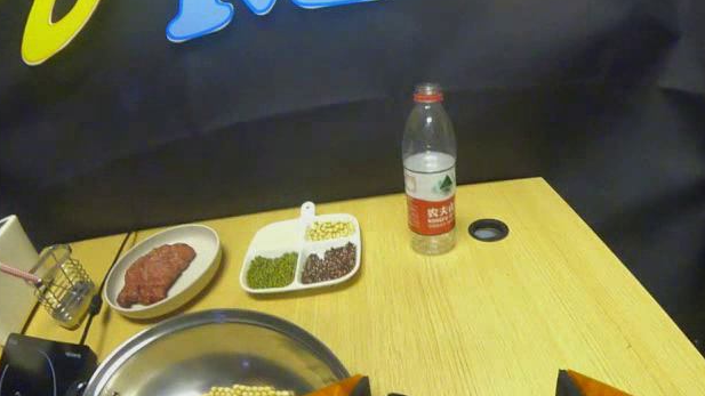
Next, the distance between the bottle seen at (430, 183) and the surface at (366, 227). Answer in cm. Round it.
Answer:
16
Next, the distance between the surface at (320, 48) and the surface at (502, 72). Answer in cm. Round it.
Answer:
27
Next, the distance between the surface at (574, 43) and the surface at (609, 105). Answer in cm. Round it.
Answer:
14
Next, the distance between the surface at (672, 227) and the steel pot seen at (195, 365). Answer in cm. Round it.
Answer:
76
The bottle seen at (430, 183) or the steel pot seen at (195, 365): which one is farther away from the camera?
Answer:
bottle
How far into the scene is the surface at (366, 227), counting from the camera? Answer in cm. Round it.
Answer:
53
